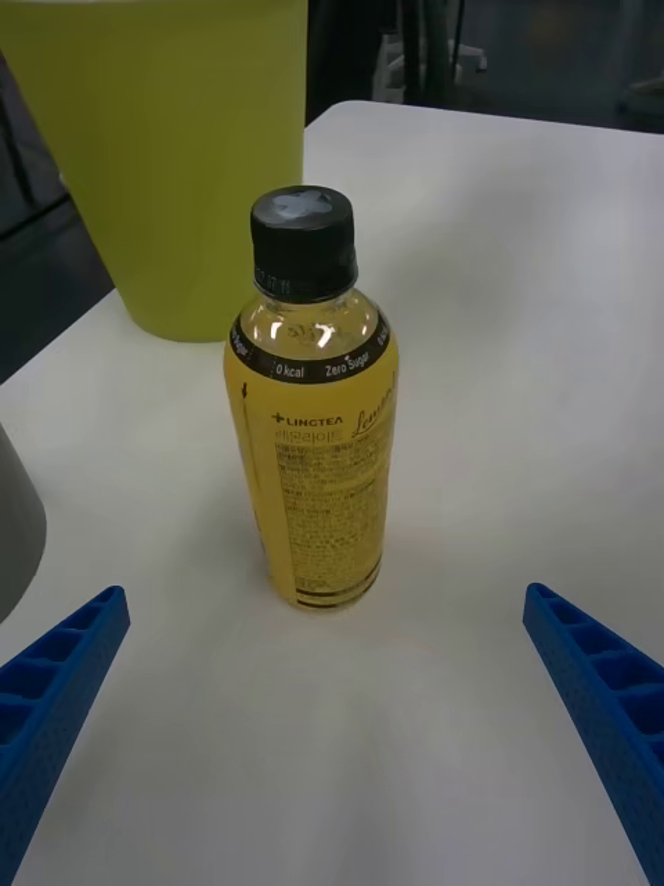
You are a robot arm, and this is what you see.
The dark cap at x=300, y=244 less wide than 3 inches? yes
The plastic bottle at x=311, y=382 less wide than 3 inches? yes
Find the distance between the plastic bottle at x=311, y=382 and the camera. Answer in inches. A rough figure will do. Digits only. 7
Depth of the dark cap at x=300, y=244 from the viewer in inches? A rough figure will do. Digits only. 6
